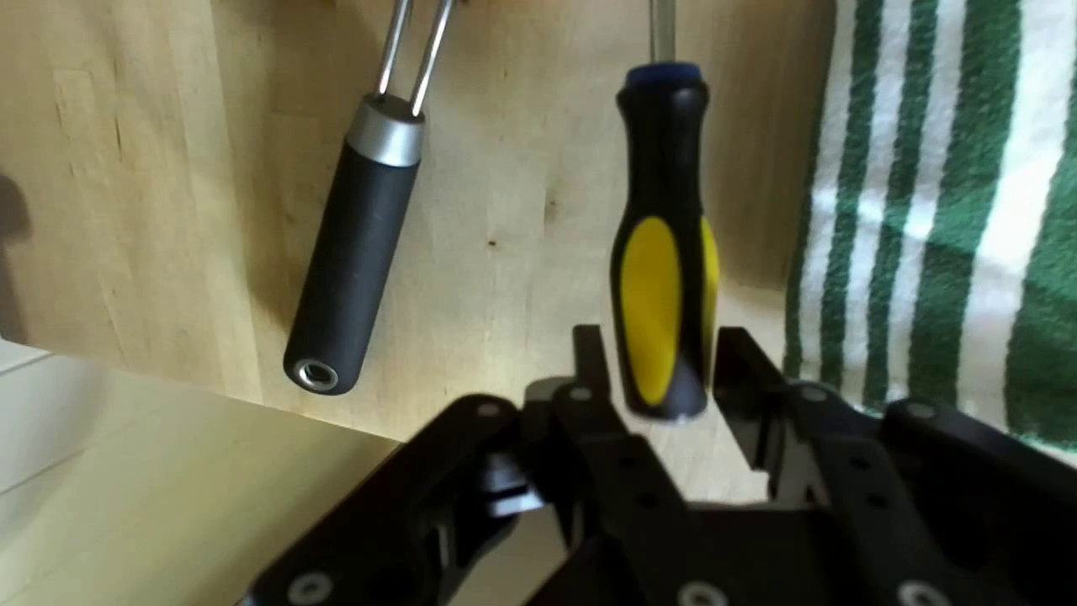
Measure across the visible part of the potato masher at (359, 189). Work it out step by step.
True size ≈ 2.7 cm
Endpoints: (332, 182), (408, 203)
Size in pixels = √((408 - 332)² + (203 - 182)²) = 79 px
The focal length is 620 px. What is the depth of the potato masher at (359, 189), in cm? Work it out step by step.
Depth = focal length · true size / size in pixels = 620 · 2.7 / 79 = 21.2 cm
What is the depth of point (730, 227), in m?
0.205
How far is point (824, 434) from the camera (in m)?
0.108
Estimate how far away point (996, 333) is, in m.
0.169
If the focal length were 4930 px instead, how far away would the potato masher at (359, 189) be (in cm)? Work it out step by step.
Depth = focal length · true size / size in pixels = 4930 · 2.7 / 79 = 168.5 cm
